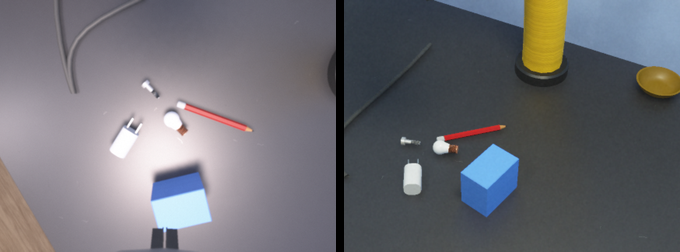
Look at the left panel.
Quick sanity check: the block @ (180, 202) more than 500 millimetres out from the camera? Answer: no
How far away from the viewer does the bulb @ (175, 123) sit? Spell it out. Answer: three hundred thirty-eight millimetres
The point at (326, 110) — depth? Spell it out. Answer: three hundred fifty-five millimetres
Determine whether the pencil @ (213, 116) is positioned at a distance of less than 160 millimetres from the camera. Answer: no
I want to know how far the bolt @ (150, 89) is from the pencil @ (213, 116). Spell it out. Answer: eighty-seven millimetres
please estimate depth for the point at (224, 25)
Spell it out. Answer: three hundred thirty-six millimetres
